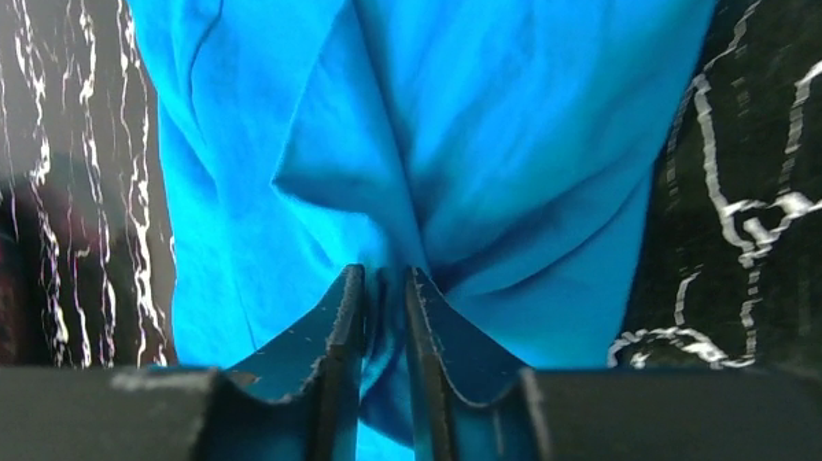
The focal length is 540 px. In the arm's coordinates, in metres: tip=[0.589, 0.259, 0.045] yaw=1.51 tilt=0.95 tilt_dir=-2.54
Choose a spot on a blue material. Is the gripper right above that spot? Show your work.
Blue material: pixel (427, 70)
Where the gripper would land: (381, 277)
Error right in the picture: about 0.004 m
Error up in the picture: about 0.056 m
Picture right, in the arm's axes = (cos(yaw), sin(yaw)) = (cos(1.51), sin(1.51)) = (0.061, 0.998)
Picture up, in the arm's axes = (-sin(yaw), cos(yaw)) = (-0.998, 0.061)
Move = error right * picture right + error up * picture up = 0.004 * (0.061, 0.998) + 0.056 * (-0.998, 0.061) = (-0.056, 0.007) m
Target = tip + move = (0.589, 0.259) + (-0.056, 0.007) = (0.533, 0.266) m
Distance to move = sqrt((-0.056)^2 + 0.007^2) = 0.056 m
Lined up (within 0.02 m)? 0.056 >= 0.02, so no
